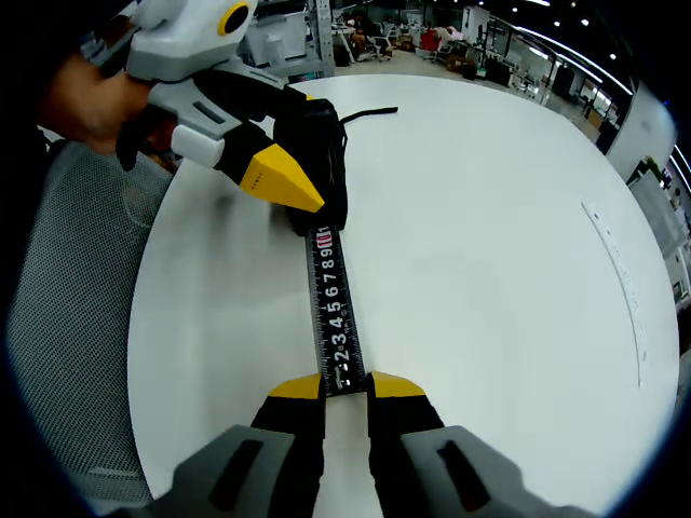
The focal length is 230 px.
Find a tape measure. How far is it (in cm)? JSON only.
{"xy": [337, 340], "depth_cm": 12.1}
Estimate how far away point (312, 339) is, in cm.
13.7
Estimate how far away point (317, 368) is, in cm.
12.8
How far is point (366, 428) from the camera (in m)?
0.109
